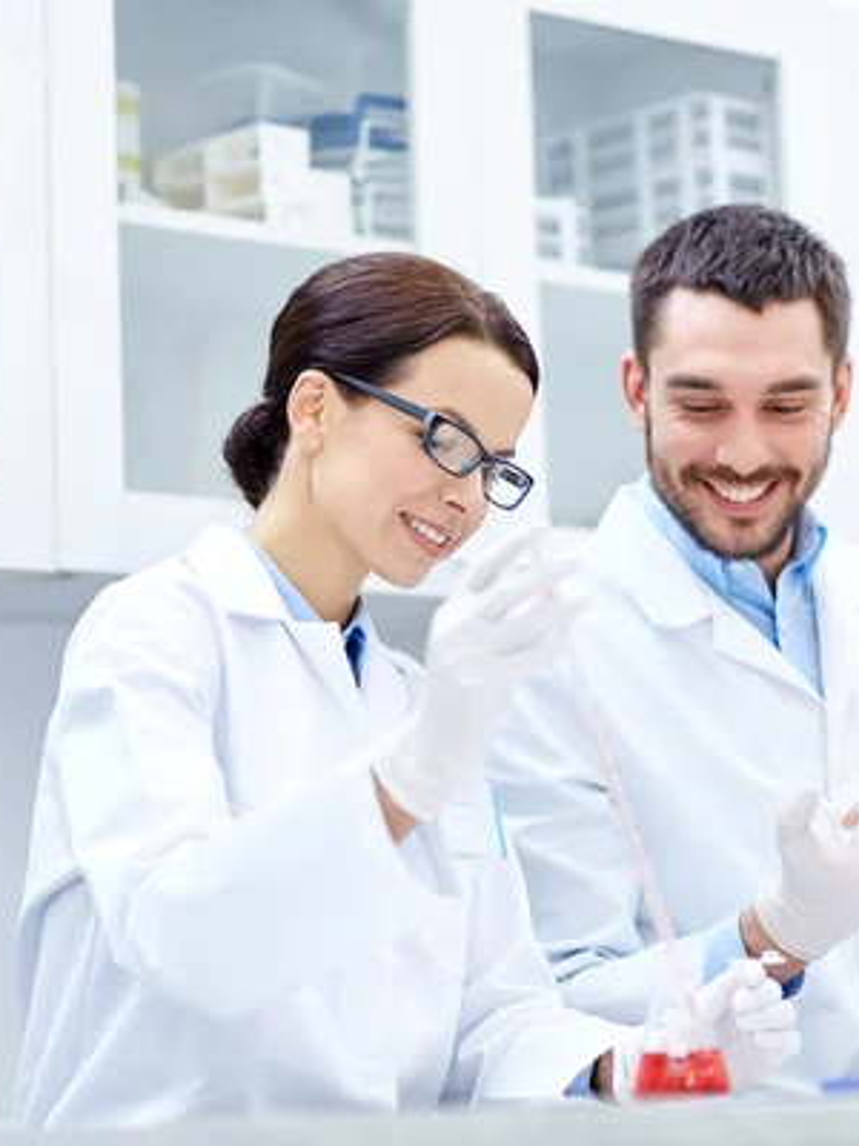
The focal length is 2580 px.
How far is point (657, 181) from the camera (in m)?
2.94
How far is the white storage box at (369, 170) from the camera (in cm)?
271.3
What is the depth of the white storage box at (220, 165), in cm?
264.8
